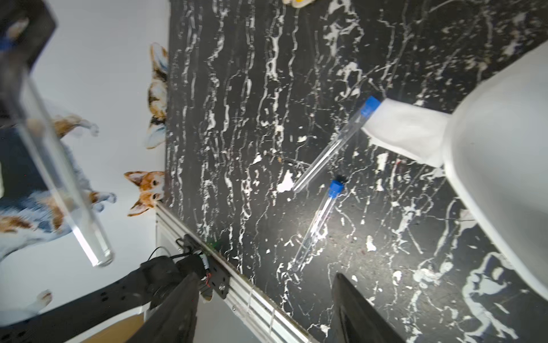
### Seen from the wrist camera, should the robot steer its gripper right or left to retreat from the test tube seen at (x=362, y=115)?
Left

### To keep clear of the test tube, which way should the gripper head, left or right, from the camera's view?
Left

